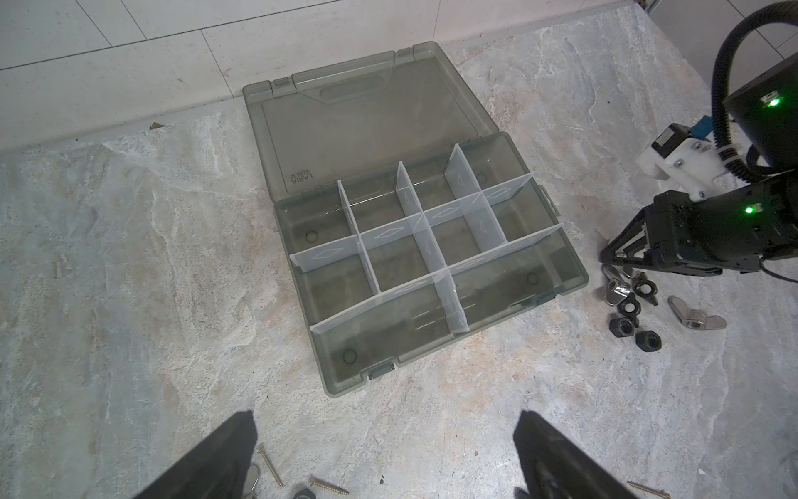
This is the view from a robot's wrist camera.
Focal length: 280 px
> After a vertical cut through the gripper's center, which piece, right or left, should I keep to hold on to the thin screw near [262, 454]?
Left
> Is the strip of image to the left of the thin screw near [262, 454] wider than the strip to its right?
No
